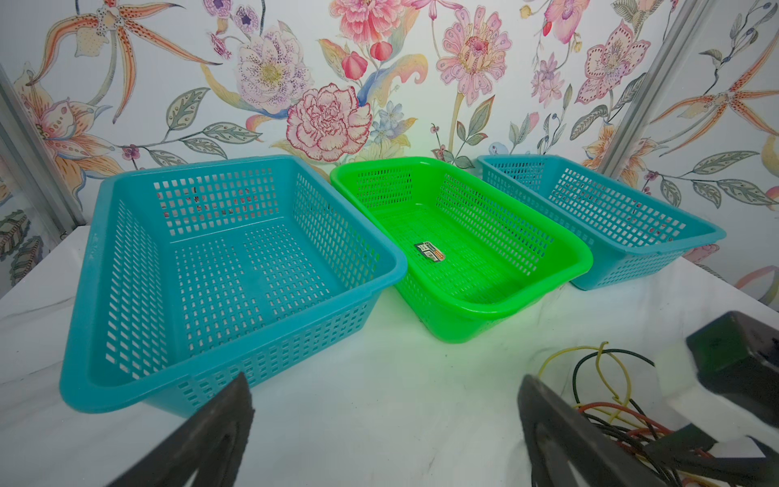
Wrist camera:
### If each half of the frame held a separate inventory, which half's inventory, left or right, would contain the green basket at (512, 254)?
right

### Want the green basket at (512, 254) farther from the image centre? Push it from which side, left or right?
left

